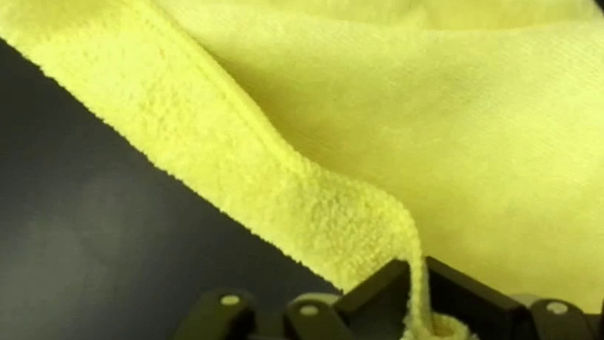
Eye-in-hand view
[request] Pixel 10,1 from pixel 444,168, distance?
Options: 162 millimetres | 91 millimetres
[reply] 162 millimetres
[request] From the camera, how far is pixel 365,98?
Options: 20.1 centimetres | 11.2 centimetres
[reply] 20.1 centimetres
